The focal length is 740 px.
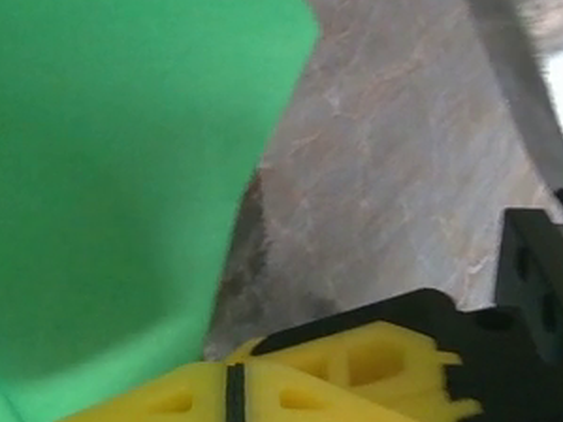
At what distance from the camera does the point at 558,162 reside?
0.328 ft

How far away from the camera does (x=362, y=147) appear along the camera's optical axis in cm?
17.4

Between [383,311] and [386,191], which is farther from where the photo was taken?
[386,191]

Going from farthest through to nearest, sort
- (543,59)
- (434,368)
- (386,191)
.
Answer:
1. (386,191)
2. (434,368)
3. (543,59)

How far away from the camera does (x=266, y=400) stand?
3.23 inches

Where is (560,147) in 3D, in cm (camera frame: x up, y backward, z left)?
(0.8, -9.6, -3.5)

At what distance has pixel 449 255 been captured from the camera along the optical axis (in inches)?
9.12

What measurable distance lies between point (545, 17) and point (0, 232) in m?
0.072

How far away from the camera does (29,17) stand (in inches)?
3.46

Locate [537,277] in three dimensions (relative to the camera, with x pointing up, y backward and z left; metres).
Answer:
(-0.012, -0.139, -0.046)

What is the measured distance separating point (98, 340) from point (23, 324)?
0.013 m

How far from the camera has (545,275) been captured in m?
0.135

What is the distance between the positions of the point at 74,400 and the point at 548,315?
0.081m

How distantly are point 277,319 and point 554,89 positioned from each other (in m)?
0.092

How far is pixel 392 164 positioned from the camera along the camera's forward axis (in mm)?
188

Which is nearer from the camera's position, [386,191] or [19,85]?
[19,85]

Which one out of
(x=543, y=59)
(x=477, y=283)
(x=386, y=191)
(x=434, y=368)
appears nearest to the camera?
(x=543, y=59)

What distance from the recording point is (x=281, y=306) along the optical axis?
0.537ft

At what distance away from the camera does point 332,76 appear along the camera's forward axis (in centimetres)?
15.6

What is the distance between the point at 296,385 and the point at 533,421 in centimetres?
4.0

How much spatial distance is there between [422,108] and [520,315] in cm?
7.5

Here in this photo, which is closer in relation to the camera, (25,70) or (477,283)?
(25,70)

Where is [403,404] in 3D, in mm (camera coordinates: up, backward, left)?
(-28, -116, -18)
